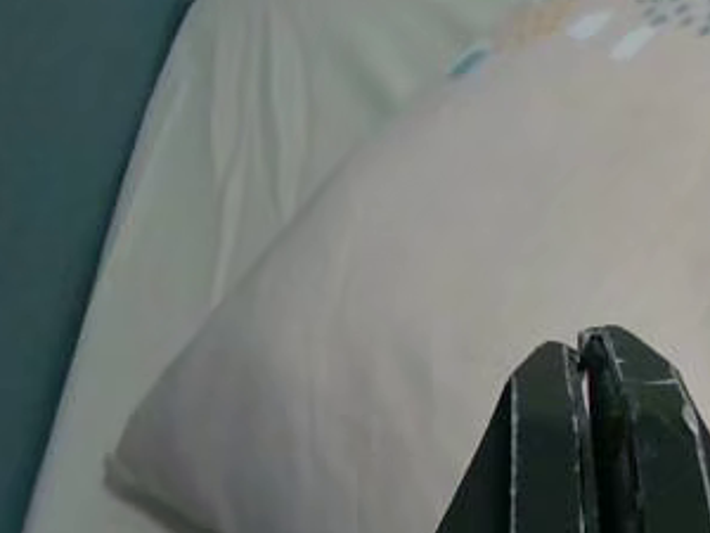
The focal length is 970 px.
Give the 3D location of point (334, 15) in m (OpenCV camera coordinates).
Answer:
(-0.017, -0.220, 0.857)

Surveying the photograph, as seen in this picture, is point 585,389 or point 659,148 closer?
point 585,389

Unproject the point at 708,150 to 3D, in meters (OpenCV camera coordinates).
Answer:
(0.141, -0.047, 0.369)

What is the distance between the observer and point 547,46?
47.2 cm

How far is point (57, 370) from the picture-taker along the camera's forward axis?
61.5 cm

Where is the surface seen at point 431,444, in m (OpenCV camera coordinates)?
(0.027, 0.063, 0.338)

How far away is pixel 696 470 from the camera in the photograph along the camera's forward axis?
0.249ft

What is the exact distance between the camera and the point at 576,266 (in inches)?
14.05

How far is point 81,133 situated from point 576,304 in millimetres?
443

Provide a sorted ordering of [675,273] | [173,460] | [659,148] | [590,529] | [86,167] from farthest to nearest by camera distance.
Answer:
[86,167] → [173,460] → [659,148] → [675,273] → [590,529]

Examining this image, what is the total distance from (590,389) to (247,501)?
0.319m

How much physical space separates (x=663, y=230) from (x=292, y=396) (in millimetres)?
158

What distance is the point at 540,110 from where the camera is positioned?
0.433 m

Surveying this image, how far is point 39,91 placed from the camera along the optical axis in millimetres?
643

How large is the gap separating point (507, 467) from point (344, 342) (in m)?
0.306

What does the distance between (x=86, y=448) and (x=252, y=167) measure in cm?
26.1

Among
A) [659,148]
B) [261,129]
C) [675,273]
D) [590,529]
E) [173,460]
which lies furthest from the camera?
[261,129]

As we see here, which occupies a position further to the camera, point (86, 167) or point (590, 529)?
point (86, 167)

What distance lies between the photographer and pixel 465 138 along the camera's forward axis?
1.453 ft

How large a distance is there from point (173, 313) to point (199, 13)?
36.7 cm

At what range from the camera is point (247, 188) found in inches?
28.75

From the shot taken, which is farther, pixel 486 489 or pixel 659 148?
pixel 659 148

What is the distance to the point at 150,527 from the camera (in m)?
0.516
